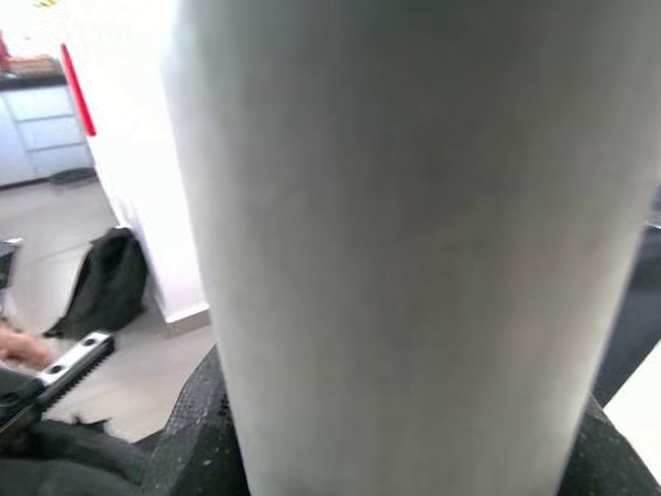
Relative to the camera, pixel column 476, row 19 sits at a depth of 4 centimeters.
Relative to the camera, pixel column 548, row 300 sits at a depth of 5 centimeters.
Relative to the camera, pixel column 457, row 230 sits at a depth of 4 centimeters.
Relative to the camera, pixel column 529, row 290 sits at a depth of 5 centimeters.
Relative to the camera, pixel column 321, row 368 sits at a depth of 5 centimeters.
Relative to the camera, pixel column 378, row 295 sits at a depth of 5 centimeters.
